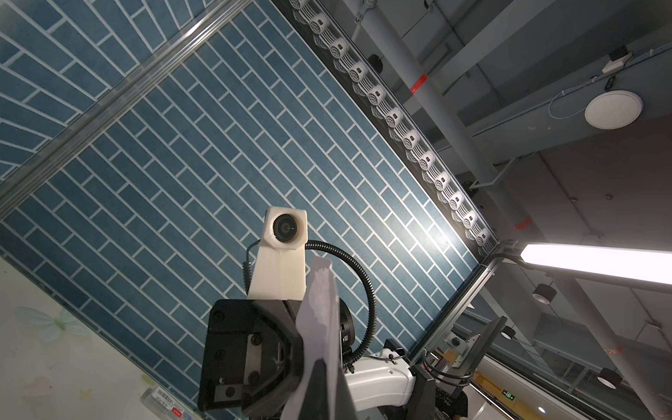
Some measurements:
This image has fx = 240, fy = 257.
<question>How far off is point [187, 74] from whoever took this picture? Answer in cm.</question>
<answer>approx. 62 cm</answer>
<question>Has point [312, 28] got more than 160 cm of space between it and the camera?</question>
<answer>no</answer>
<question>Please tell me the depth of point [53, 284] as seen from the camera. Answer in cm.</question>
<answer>approx. 51 cm</answer>
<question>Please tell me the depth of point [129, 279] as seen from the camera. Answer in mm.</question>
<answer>approx. 551 mm</answer>
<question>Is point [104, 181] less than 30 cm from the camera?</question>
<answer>no</answer>
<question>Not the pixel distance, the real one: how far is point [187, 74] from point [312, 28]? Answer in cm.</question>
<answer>approx. 36 cm</answer>
